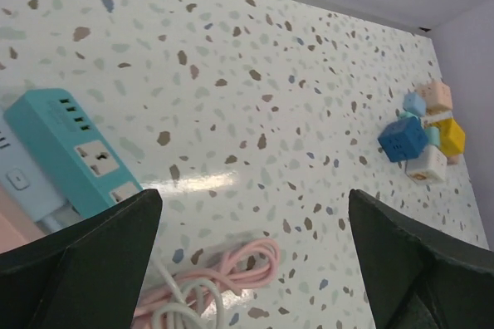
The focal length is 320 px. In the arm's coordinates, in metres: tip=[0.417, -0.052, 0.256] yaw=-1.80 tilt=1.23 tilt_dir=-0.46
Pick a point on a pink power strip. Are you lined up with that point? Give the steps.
Pink power strip: pixel (19, 230)
Where the gripper would land, going straight down: (133, 224)
Offset right in the image: about -0.094 m
Offset up in the image: about -0.012 m
Image right, in the arm's axes = (cos(yaw), sin(yaw)) = (cos(-1.80), sin(-1.80)) = (-0.227, -0.974)
Image up, in the arm's axes = (-sin(yaw), cos(yaw)) = (0.974, -0.227)
Move = offset right * image right + offset up * image up = -0.094 * (-0.227, -0.974) + (-0.012) * (0.974, -0.227) = (0.010, 0.094) m
Target = tip + move = (0.417, -0.052) + (0.010, 0.094) = (0.427, 0.042) m
Length of the move = sqrt(0.010^2 + 0.094^2) = 0.095 m
Lined up (within 0.02 m)? 0.095 >= 0.02, so no
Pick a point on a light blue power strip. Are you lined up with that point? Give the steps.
Light blue power strip: pixel (46, 118)
Where the gripper would land, going straight down: (133, 224)
Offset right in the image: about -0.093 m
Offset up in the image: about 0.080 m
Image right, in the arm's axes = (cos(yaw), sin(yaw)) = (cos(-1.80), sin(-1.80)) = (-0.227, -0.974)
Image up, in the arm's axes = (-sin(yaw), cos(yaw)) = (0.974, -0.227)
Move = offset right * image right + offset up * image up = -0.093 * (-0.227, -0.974) + 0.080 * (0.974, -0.227) = (0.099, 0.072) m
Target = tip + move = (0.417, -0.052) + (0.099, 0.072) = (0.516, 0.020) m
Length of the move = sqrt(0.099^2 + 0.072^2) = 0.122 m
Lined up (within 0.02 m)? 0.122 >= 0.02, so no
